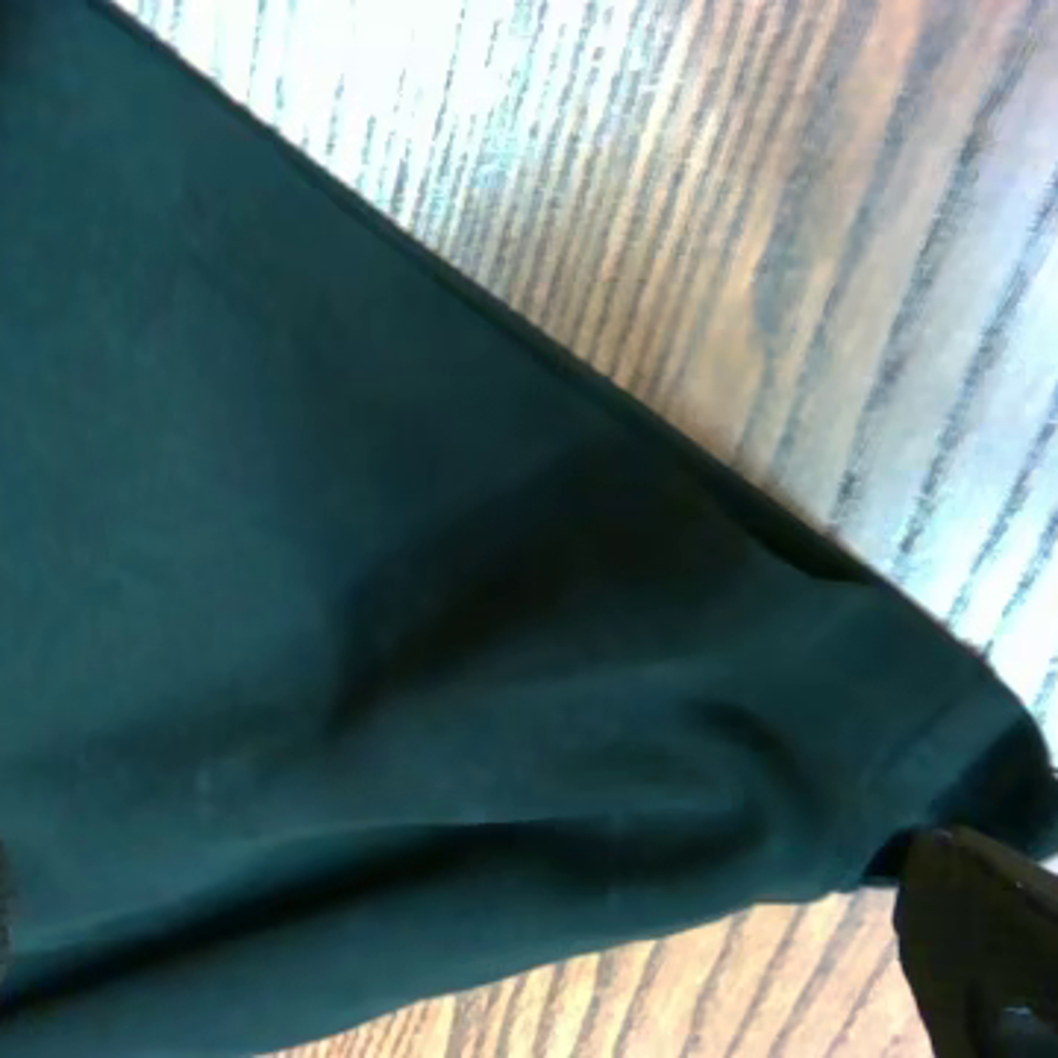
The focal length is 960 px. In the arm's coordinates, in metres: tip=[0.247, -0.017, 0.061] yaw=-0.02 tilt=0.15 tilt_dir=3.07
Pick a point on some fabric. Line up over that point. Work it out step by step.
Fabric: pixel (92, 524)
Going straight down, the gripper lands at: (516, 567)
Gap right in the image ≈ -0.074 m
Gap up in the image ≈ 0.002 m
Image right, in the arm's axes = (cos(yaw), sin(yaw)) = (cos(-0.02), sin(-0.02)) = (1.000, -0.020)
Image up, in the arm's axes = (-sin(yaw), cos(yaw)) = (0.020, 1.000)
Move = gap right × image right + gap up × image up = -0.074 × (1.000, -0.020) + 0.002 × (0.020, 1.000) = (-0.074, 0.003) m
Goal = tip + move = (0.247, -0.017) + (-0.074, 0.003) = (0.173, -0.014) m
Distance to move = √((-0.074)² + 0.003²) = 0.074 m
Lined up before moving (within 0.02 m)? 0.074 ≥ 0.02, so no
